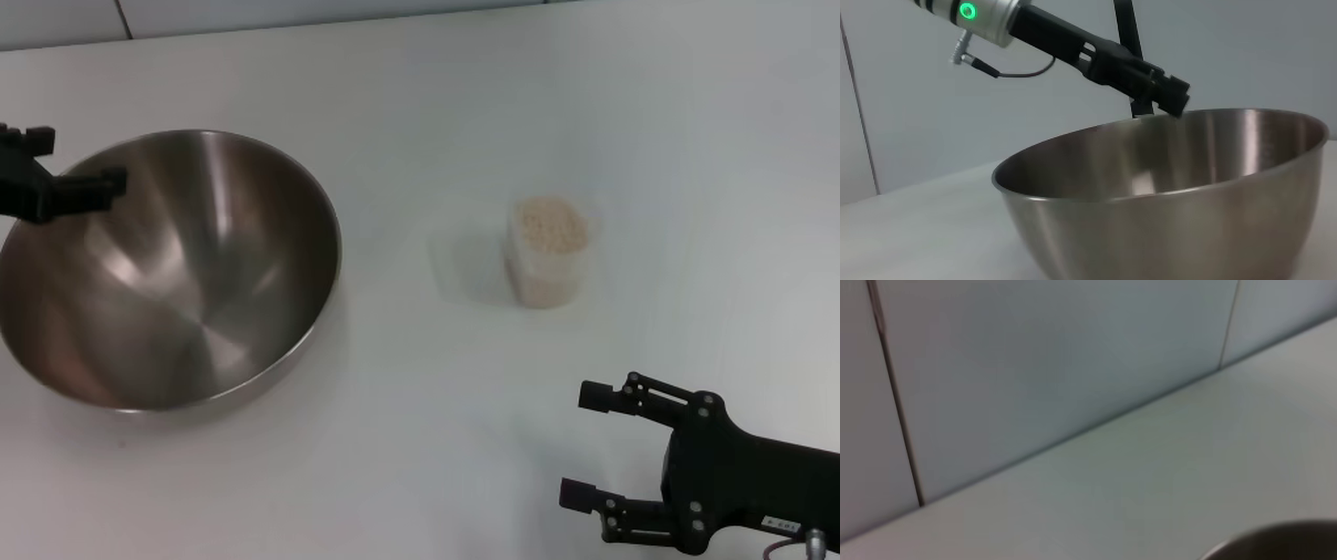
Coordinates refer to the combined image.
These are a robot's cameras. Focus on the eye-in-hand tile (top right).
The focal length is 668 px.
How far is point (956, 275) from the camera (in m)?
0.548
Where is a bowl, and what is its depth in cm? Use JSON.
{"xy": [1170, 221], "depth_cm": 37.4}
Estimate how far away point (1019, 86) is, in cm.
92.9
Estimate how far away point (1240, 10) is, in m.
0.781
